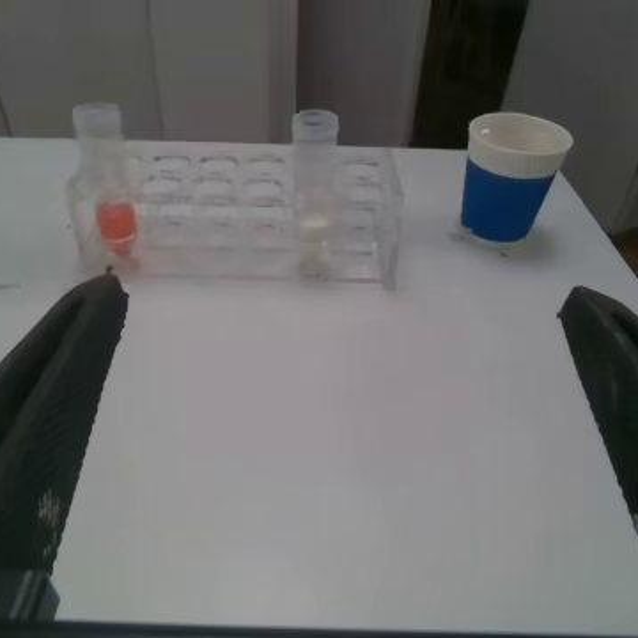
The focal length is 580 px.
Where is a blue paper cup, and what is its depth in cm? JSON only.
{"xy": [514, 194], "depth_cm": 44.3}
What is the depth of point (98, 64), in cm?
130.9
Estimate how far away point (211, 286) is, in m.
0.436
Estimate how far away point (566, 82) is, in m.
1.446
